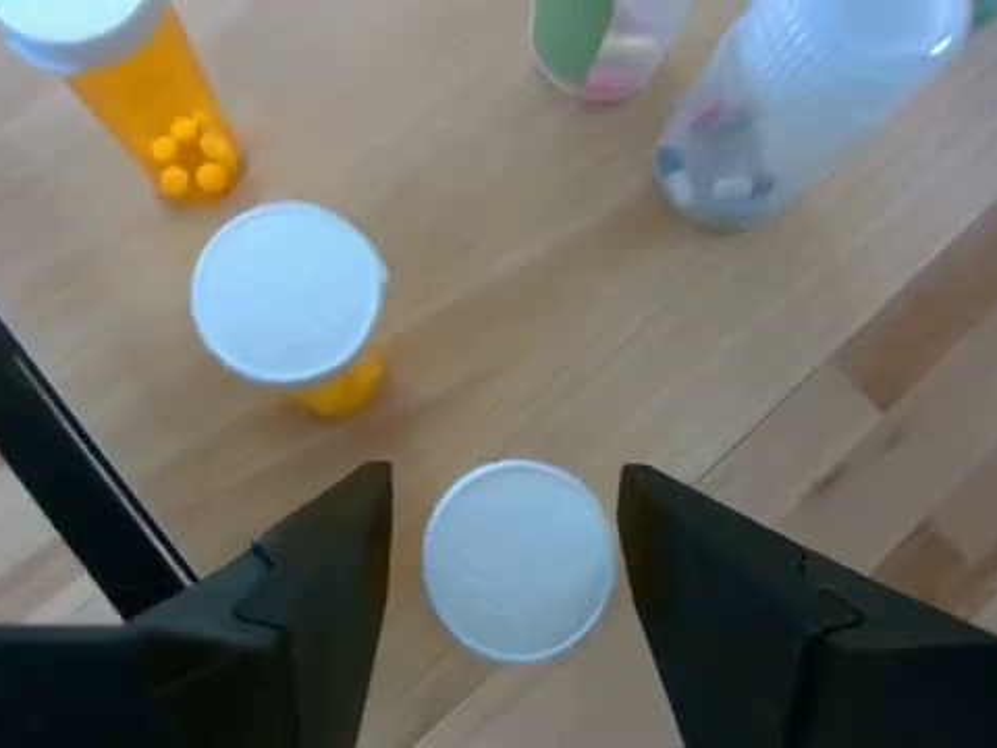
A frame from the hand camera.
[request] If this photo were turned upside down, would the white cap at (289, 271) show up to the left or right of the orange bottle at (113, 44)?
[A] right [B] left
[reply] [B] left
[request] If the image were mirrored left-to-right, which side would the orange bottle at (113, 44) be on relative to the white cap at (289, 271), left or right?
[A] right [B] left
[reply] [A] right
